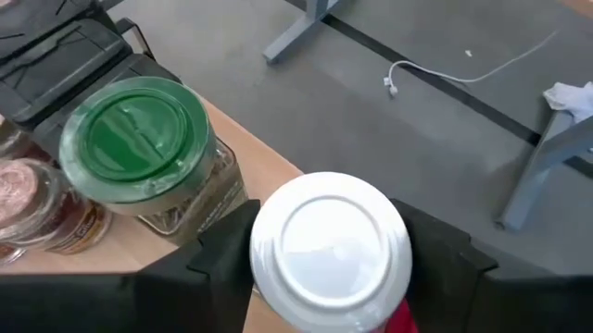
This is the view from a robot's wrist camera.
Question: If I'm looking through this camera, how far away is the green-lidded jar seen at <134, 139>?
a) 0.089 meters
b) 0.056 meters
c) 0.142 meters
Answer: a

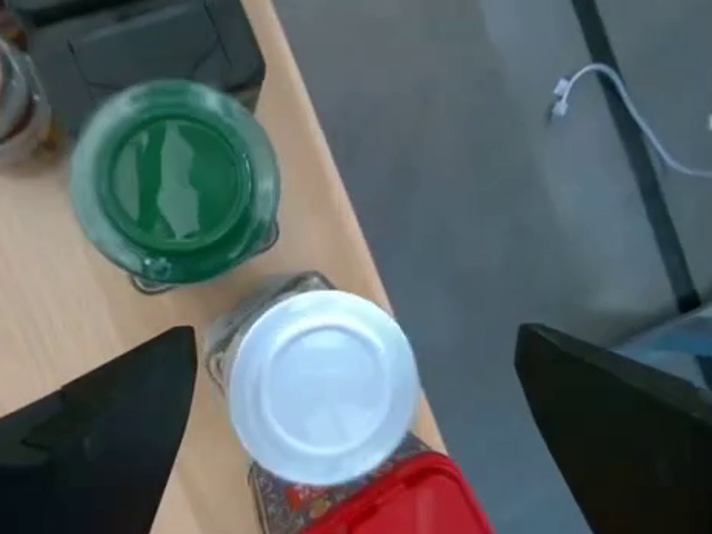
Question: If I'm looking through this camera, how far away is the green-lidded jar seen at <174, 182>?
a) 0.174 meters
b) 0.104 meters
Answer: b

